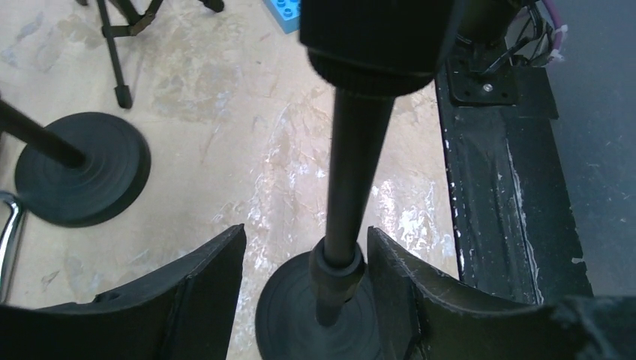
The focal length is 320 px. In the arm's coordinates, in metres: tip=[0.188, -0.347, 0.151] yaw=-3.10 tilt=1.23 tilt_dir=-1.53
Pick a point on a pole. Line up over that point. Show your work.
Pole: at (358, 172)
Where the gripper would land: (309, 270)
Offset right in the image ≈ 0.016 m
Offset up in the image ≈ 0.000 m
Image right, in the arm's axes = (cos(yaw), sin(yaw)) = (cos(-3.10), sin(-3.10)) = (-0.999, -0.042)
Image up, in the arm's axes = (-sin(yaw), cos(yaw)) = (0.042, -0.999)
Move = offset right * image right + offset up * image up = 0.016 * (-0.999, -0.042) + 0.000 * (0.042, -0.999) = (-0.016, -0.001) m
New position = tip + move = (0.188, -0.347) + (-0.016, -0.001) = (0.172, -0.348) m
Length of the move = sqrt((-0.016)^2 + (-0.001)^2) = 0.016 m
Lined up before the move (within 0.02 m)? 0.016 < 0.02, so yes
